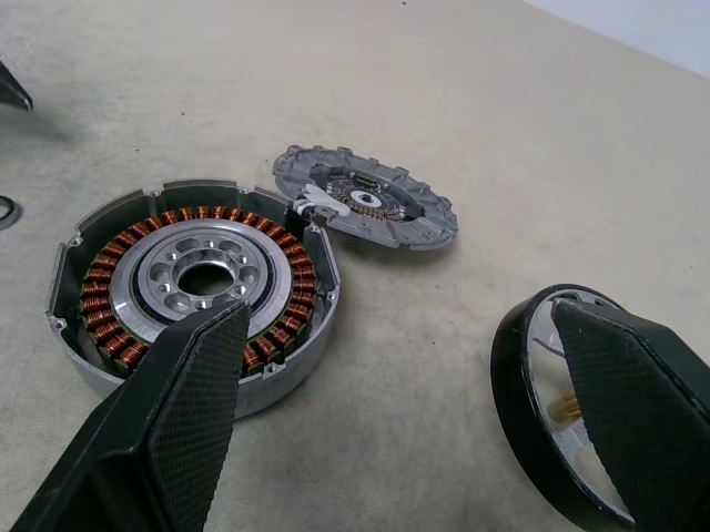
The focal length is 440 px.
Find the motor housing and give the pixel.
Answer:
(193,290)

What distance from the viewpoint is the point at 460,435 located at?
15.3 centimetres

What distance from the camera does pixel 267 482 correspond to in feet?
0.430

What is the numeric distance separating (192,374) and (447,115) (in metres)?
0.288

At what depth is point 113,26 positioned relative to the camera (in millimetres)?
310

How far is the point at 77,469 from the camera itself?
0.052 m

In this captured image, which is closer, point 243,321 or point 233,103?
point 243,321

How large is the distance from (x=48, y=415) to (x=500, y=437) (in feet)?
0.490

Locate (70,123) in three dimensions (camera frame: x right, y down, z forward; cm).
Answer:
(-14.7, -7.5, 22.7)

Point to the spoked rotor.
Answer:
[566, 403]

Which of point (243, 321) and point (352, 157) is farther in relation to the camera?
point (352, 157)

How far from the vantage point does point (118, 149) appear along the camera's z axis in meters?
0.220

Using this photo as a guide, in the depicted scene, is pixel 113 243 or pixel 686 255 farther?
pixel 686 255

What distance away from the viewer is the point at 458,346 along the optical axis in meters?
0.178

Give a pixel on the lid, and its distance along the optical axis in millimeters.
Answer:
[366,200], 207 millimeters

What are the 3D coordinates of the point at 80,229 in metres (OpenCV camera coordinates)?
(-0.093, -0.013, 0.150)

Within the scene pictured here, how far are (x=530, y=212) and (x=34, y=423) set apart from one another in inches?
9.66

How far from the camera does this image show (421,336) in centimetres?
17.8

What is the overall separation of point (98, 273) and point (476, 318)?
0.484 feet

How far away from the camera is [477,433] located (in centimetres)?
15.5
